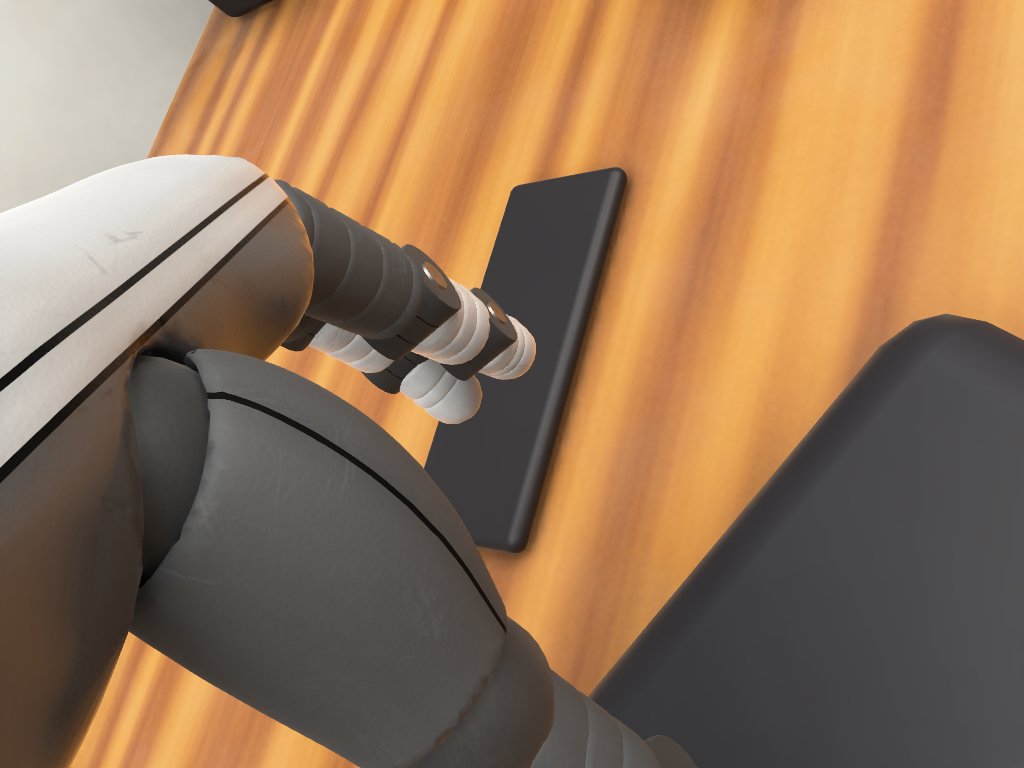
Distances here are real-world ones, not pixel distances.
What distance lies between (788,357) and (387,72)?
28.1cm

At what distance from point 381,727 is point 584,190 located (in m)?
0.239

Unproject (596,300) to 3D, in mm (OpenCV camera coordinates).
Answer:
(27, -26, 296)

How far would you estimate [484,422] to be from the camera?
29.5 cm

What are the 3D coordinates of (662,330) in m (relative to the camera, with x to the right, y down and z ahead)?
(0.044, -0.016, 0.273)

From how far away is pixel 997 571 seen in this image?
0.520ft

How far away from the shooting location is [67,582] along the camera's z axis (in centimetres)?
6.7

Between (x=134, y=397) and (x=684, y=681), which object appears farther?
(x=684, y=681)

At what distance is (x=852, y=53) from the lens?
26.9cm

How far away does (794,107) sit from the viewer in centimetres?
27.5

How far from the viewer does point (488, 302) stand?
0.196 m

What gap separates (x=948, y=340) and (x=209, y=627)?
15.2cm

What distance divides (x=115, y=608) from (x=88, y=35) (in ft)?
3.276

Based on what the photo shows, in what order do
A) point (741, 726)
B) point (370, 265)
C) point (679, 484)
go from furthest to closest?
point (679, 484) → point (741, 726) → point (370, 265)

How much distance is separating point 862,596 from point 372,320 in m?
0.102

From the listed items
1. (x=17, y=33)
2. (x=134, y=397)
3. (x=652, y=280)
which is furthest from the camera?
(x=17, y=33)

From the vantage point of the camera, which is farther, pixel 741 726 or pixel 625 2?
pixel 625 2

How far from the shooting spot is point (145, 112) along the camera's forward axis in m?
0.963

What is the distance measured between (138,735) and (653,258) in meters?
0.267

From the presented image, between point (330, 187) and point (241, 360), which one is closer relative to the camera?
point (241, 360)

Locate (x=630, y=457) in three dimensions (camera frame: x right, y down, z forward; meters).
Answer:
(0.033, 0.021, 0.262)

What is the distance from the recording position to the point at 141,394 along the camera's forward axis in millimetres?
82

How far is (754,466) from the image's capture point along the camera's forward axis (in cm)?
23.6
